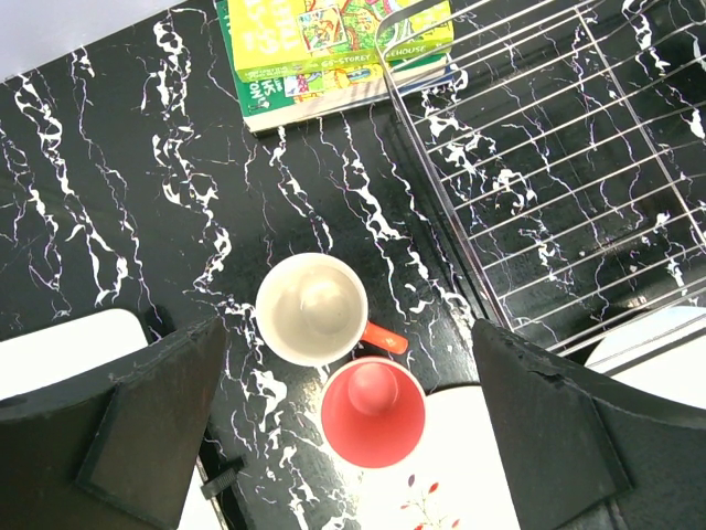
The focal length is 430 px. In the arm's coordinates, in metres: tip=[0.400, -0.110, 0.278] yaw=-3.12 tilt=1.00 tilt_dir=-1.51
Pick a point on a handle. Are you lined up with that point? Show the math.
Handle: at (376, 336)
Going straight down, the gripper lands at: (363, 325)
Offset right in the picture ~ 0.010 m
Offset up in the picture ~ -0.008 m
Picture right, in the arm's axes = (cos(yaw), sin(yaw)) = (cos(-3.12), sin(-3.12)) = (-1.000, -0.022)
Picture up, in the arm's axes = (-sin(yaw), cos(yaw)) = (0.022, -1.000)
Move = offset right * picture right + offset up * picture up = 0.010 * (-1.000, -0.022) + (-0.008) * (0.022, -1.000) = (-0.010, 0.008) m
Goal = tip + move = (0.400, -0.110) + (-0.010, 0.008) = (0.390, -0.102) m
Length of the move = sqrt((-0.010)**2 + 0.008**2) = 0.013 m
Lined up (within 0.02 m)? 0.013 < 0.02, so yes
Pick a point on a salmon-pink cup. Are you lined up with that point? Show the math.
Salmon-pink cup: at (373, 414)
Going straight down, the gripper lands at: (363, 325)
Offset right in the picture ~ 0.007 m
Offset up in the picture ~ -0.082 m
Picture right, in the arm's axes = (cos(yaw), sin(yaw)) = (cos(-3.12), sin(-3.12)) = (-1.000, -0.022)
Picture up, in the arm's axes = (-sin(yaw), cos(yaw)) = (0.022, -1.000)
Move = offset right * picture right + offset up * picture up = 0.007 * (-1.000, -0.022) + (-0.082) * (0.022, -1.000) = (-0.009, 0.082) m
Goal = tip + move = (0.400, -0.110) + (-0.009, 0.082) = (0.391, -0.028) m
Length of the move = sqrt((-0.009)**2 + 0.082**2) = 0.082 m
Lined up (within 0.02 m)? 0.082 >= 0.02, so no
